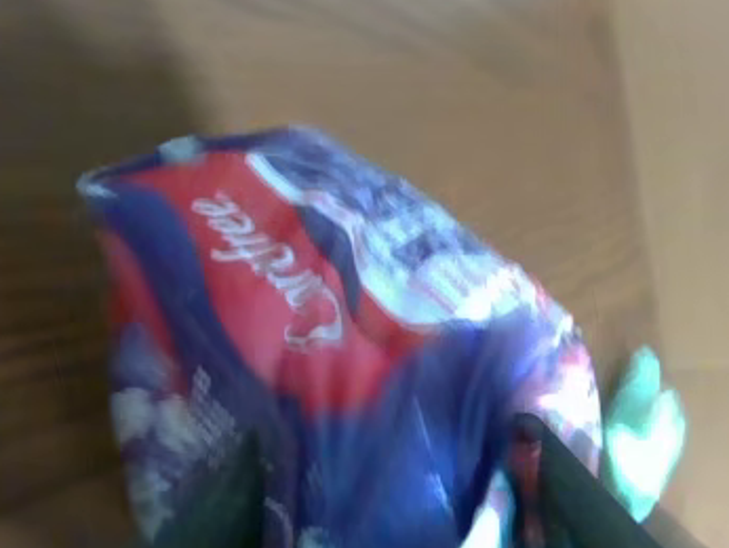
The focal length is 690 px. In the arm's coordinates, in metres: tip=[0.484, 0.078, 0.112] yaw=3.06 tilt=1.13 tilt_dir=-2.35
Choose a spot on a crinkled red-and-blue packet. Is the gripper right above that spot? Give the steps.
Crinkled red-and-blue packet: at (327, 315)
Where the gripper would land: (382, 477)
Error right in the image: about -0.009 m
Error up in the image: about 0.021 m
Image right, in the arm's axes = (cos(yaw), sin(yaw)) = (cos(3.06), sin(3.06)) = (-0.997, 0.082)
Image up, in the arm's axes = (-sin(yaw), cos(yaw)) = (-0.082, -0.997)
Move = error right * image right + error up * image up = -0.009 * (-0.997, 0.082) + 0.021 * (-0.082, -0.997) = (0.007, -0.022) m
Goal = tip + move = (0.484, 0.078) + (0.007, -0.022) = (0.491, 0.056) m
Distance to move = sqrt(0.007^2 + (-0.022)^2) = 0.023 m
Lined up (within 0.02 m)? 0.023 >= 0.02, so no
